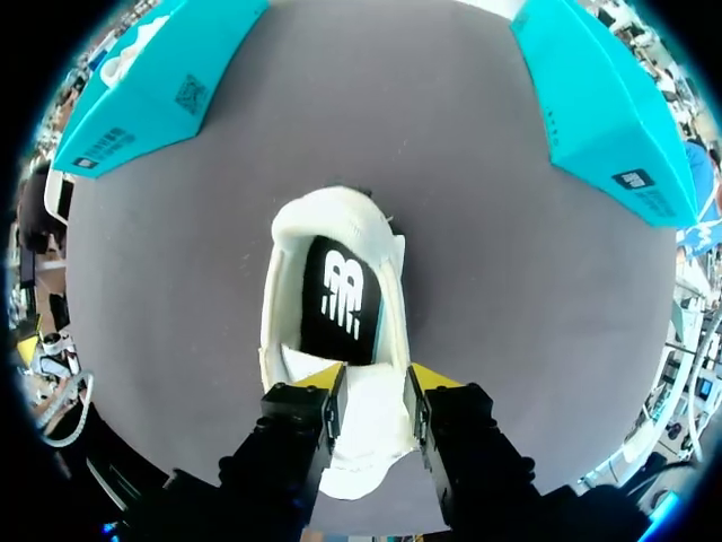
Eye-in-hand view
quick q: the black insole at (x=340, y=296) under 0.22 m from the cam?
Yes

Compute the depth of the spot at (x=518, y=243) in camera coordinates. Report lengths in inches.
~8.1 in

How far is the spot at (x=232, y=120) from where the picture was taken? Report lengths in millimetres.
~179 mm

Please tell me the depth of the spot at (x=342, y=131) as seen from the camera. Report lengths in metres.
~0.188 m

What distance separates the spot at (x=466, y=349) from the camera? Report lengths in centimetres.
~21.3 cm

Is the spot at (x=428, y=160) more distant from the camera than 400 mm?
No

